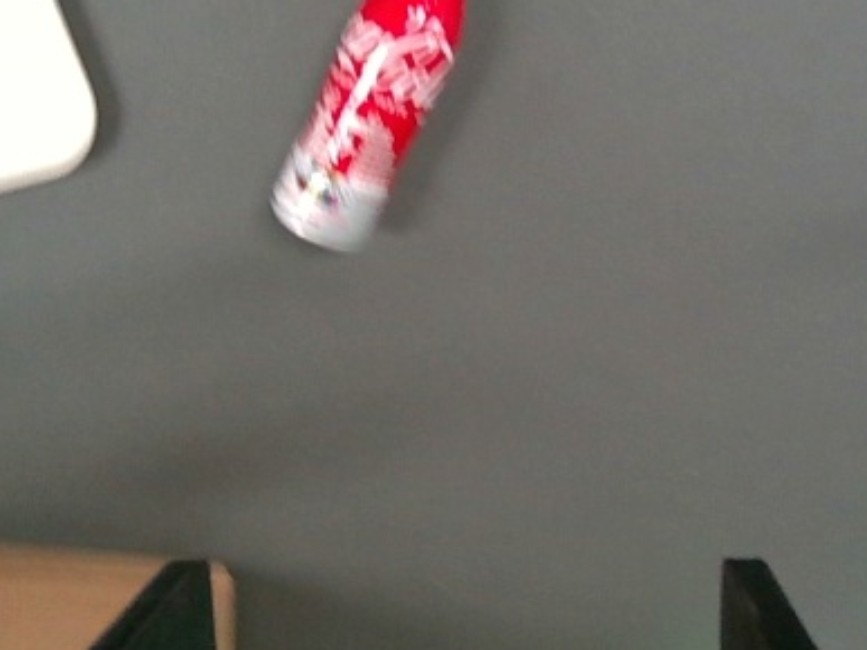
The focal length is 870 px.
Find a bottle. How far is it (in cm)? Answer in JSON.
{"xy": [390, 70], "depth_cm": 39.9}
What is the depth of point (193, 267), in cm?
47.9
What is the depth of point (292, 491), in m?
0.530
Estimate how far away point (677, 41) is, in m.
0.457
